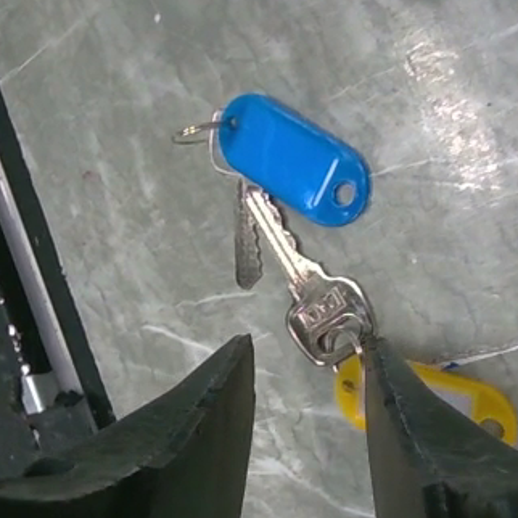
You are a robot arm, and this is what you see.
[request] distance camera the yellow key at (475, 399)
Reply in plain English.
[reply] Approximately 15.4 cm.
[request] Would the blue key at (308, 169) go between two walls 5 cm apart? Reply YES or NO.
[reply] YES
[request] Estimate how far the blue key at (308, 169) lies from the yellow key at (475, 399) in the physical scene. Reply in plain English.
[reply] Straight line: 7.2 cm.
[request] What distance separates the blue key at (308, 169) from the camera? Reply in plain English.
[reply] About 16.4 cm from the camera.
